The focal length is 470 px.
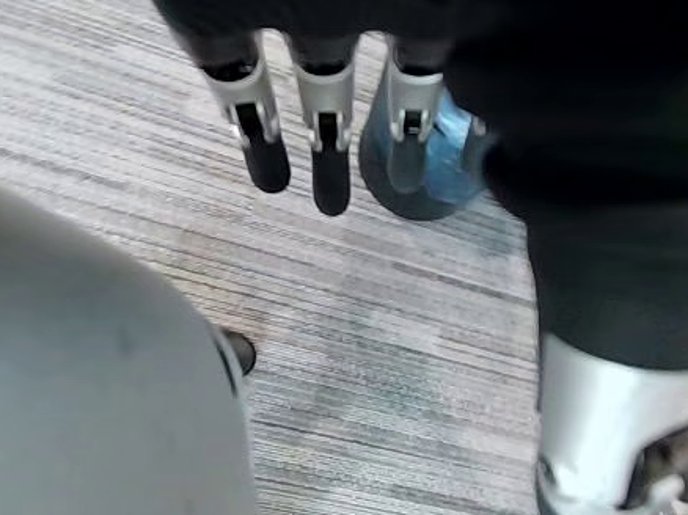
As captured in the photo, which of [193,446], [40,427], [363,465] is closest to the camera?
[40,427]

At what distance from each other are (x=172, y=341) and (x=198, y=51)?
0.07 m

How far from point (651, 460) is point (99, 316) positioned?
0.10 meters

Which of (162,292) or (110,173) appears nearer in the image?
(162,292)

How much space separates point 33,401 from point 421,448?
556 mm

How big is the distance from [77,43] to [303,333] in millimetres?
421

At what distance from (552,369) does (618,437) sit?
0.01 meters

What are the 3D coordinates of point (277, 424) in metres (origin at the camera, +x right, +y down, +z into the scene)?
(-0.075, 0.193, 0.544)

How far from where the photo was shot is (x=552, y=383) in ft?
0.20

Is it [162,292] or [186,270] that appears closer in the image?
[162,292]

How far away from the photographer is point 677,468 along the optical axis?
0.195 feet

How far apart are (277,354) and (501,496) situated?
340 mm

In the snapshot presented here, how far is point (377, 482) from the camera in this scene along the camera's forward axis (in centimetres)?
55.5

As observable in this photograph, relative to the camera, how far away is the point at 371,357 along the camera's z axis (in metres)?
0.58

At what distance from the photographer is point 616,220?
0.05 meters

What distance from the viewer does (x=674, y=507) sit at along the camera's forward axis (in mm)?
553

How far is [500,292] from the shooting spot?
0.64 m

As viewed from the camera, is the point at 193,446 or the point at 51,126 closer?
the point at 193,446

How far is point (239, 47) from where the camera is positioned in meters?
0.10

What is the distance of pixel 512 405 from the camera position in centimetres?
61.2

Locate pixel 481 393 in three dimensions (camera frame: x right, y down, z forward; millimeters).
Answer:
(181, 177, 605)

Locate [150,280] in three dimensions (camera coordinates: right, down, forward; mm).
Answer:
(-52, 6, 133)

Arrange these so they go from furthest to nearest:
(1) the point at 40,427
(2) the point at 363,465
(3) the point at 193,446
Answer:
(2) the point at 363,465, (3) the point at 193,446, (1) the point at 40,427
